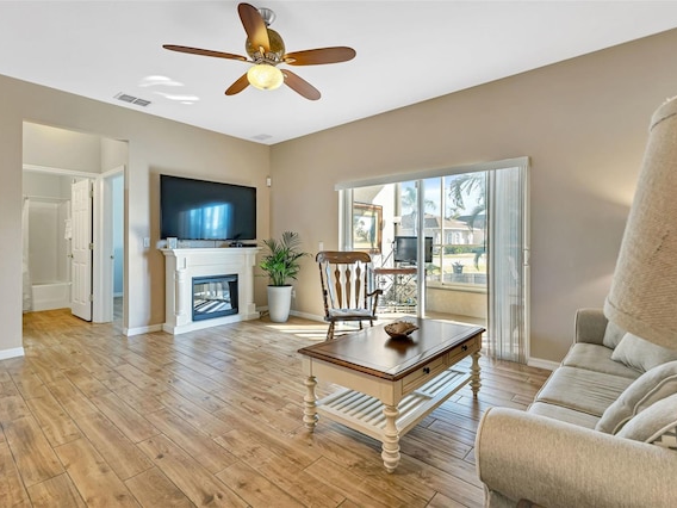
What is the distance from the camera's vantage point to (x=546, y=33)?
110 inches

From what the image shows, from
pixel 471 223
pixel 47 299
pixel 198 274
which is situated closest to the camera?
pixel 471 223

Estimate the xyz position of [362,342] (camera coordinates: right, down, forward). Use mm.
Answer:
(164, 591, 2397)

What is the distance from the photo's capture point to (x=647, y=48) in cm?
281

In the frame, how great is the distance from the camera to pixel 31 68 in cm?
344

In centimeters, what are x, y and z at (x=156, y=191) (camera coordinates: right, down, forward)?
(-236, -82, 475)

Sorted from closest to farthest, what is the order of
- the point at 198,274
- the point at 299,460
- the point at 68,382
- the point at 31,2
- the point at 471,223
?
the point at 299,460
the point at 31,2
the point at 68,382
the point at 471,223
the point at 198,274

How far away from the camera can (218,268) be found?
5.08 m

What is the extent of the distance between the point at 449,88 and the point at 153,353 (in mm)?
4165

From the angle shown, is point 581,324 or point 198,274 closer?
point 581,324

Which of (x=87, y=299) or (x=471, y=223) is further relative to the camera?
(x=87, y=299)

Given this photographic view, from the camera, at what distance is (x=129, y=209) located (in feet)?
14.7

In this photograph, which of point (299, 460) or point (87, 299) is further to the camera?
point (87, 299)

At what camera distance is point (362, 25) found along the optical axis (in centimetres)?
273

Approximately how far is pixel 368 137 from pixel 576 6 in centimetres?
257

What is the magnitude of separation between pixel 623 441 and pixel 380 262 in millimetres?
3959

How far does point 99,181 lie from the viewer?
520cm

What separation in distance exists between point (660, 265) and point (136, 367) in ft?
12.6

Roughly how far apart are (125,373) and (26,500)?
62.0 inches

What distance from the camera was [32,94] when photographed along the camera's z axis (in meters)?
3.77

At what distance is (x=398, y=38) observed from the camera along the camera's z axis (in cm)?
289

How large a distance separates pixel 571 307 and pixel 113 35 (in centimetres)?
445

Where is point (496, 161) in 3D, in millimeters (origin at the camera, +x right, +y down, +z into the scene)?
(1574, -920, 3553)
